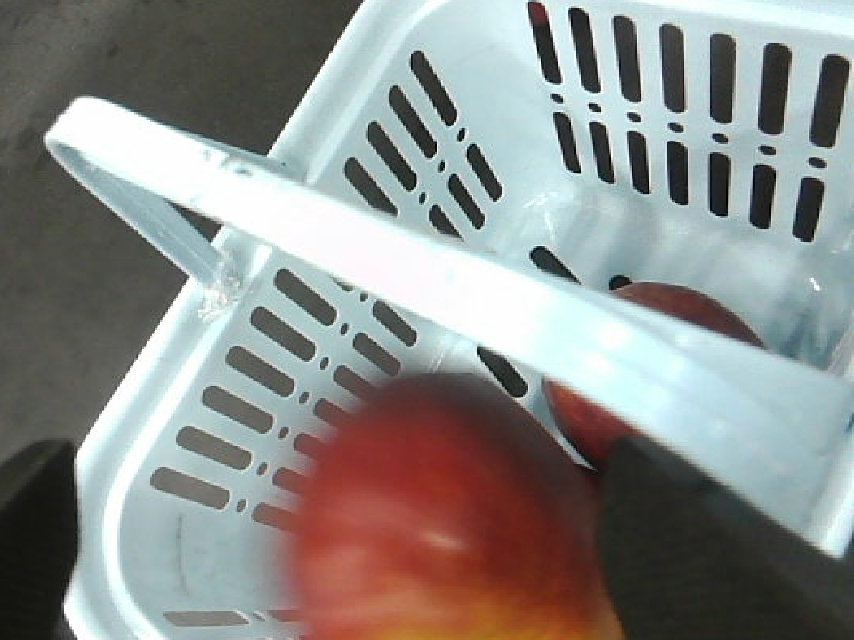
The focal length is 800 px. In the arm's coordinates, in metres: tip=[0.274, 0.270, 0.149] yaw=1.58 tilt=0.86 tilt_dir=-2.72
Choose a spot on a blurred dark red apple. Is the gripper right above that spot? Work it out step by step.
Blurred dark red apple: pixel (446, 556)
Where the gripper would land: (464, 547)
Error right in the image: about -0.004 m
Error up in the image: about -0.002 m
Image right, in the arm's axes = (cos(yaw), sin(yaw)) = (cos(1.58), sin(1.58)) = (-0.009, 1.000)
Image up, in the arm's axes = (-sin(yaw), cos(yaw)) = (-1.000, -0.009)
Move = error right * image right + error up * image up = -0.004 * (-0.009, 1.000) + (-0.002) * (-1.000, -0.009) = (0.002, -0.004) m
New position = tip + move = (0.274, 0.270) + (0.002, -0.004) = (0.276, 0.266) m
Distance to move = sqrt(0.002^2 + (-0.004)^2) = 0.004 m
Lined up (within 0.02 m)? 0.004 < 0.02, so yes
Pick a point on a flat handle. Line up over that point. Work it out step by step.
Flat handle: pixel (470, 309)
Where the gripper would land: (464, 547)
Error right in the image: about 0.020 m
Error up in the image: about 0.028 m
Image right, in the arm's axes = (cos(yaw), sin(yaw)) = (cos(1.58), sin(1.58)) = (-0.009, 1.000)
Image up, in the arm's axes = (-sin(yaw), cos(yaw)) = (-1.000, -0.009)
Move = error right * image right + error up * image up = 0.020 * (-0.009, 1.000) + 0.028 * (-1.000, -0.009) = (-0.028, 0.020) m
New position = tip + move = (0.274, 0.270) + (-0.028, 0.020) = (0.246, 0.290) m
Distance to move = sqrt((-0.028)^2 + 0.020^2) = 0.034 m
Lined up before the move (within 0.02 m)? 0.034 >= 0.02, so no
